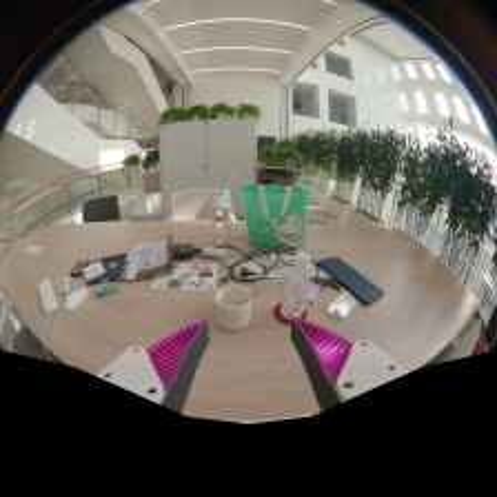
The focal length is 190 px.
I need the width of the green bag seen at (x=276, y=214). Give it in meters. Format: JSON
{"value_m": 0.23}
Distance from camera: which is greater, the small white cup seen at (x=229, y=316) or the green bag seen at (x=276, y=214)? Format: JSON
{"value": "green bag"}
